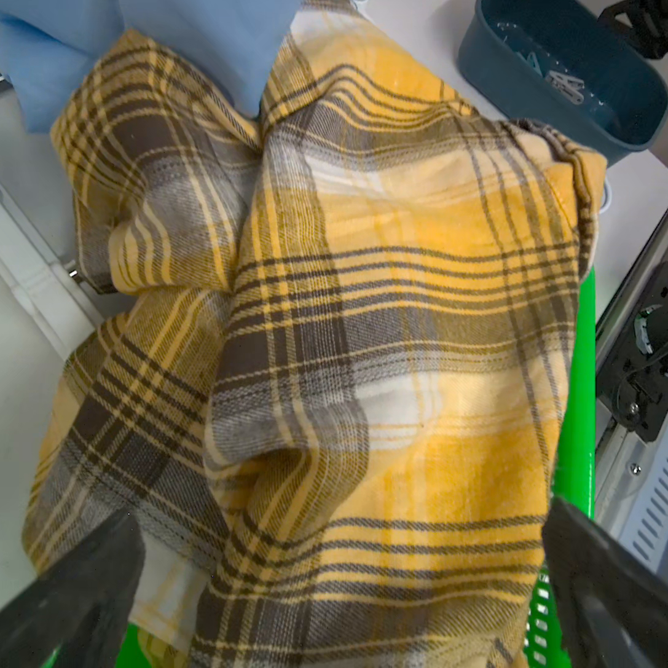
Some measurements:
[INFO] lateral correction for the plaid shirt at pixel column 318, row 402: left
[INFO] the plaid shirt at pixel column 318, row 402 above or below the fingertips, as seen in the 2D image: above
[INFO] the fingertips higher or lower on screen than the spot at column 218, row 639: higher
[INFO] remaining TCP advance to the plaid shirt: 2.5 in
